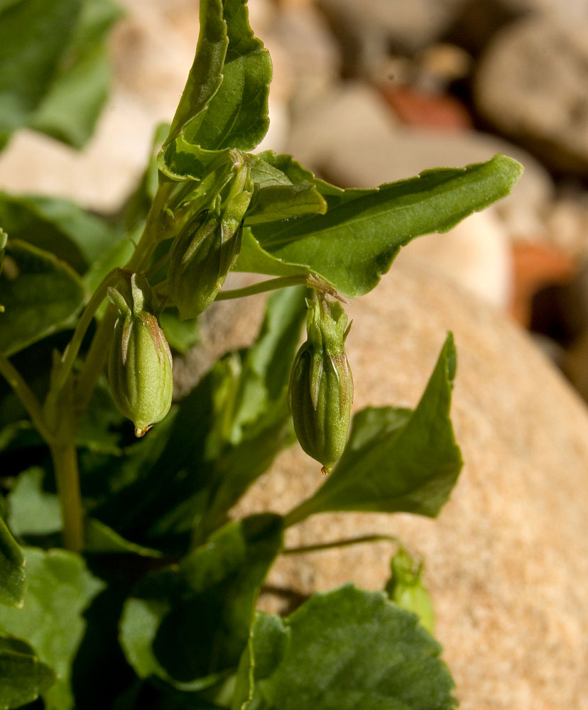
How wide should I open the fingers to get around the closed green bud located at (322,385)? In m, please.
0.005m.
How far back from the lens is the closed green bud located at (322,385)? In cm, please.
9.3cm.
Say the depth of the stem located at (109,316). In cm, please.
10.3cm.
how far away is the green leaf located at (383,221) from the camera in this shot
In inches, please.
4.1in.
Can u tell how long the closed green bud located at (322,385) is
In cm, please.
1.2cm.
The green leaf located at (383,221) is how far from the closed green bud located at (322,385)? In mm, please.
17mm.
